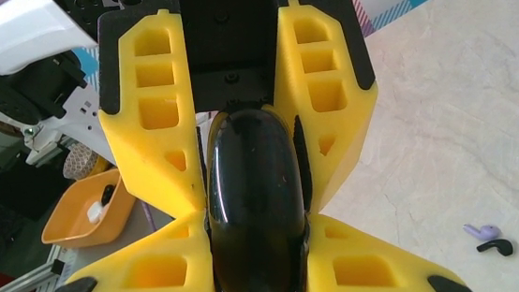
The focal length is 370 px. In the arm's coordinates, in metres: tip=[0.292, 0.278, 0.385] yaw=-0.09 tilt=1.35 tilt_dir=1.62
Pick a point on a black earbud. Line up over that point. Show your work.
Black earbud: at (503, 244)
Where the gripper would land: (260, 237)
Gap right in the image ≈ 0.069 m
Gap up in the image ≈ 0.137 m
Image right, in the arm's axes = (cos(yaw), sin(yaw)) = (cos(-0.09), sin(-0.09)) = (0.996, -0.090)
Image up, in the arm's axes = (-sin(yaw), cos(yaw)) = (0.090, 0.996)
Move = gap right * image right + gap up * image up = 0.069 * (0.996, -0.090) + 0.137 * (0.090, 0.996) = (0.081, 0.130) m
Target = tip + move = (0.292, 0.278) + (0.081, 0.130) = (0.373, 0.408) m
Distance to move = sqrt(0.081^2 + 0.130^2) = 0.153 m
Lined up before the move (within 0.02 m)? 0.153 >= 0.02, so no
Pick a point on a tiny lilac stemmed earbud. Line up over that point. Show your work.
Tiny lilac stemmed earbud: at (488, 232)
Where the gripper would land: (260, 237)
Gap right in the image ≈ 0.061 m
Gap up in the image ≈ 0.153 m
Image right, in the arm's axes = (cos(yaw), sin(yaw)) = (cos(-0.09), sin(-0.09)) = (0.996, -0.090)
Image up, in the arm's axes = (-sin(yaw), cos(yaw)) = (0.090, 0.996)
Move = gap right * image right + gap up * image up = 0.061 * (0.996, -0.090) + 0.153 * (0.090, 0.996) = (0.075, 0.147) m
Target = tip + move = (0.292, 0.278) + (0.075, 0.147) = (0.367, 0.425) m
Distance to move = sqrt(0.075^2 + 0.147^2) = 0.165 m
Lined up before the move (within 0.02 m)? 0.165 >= 0.02, so no
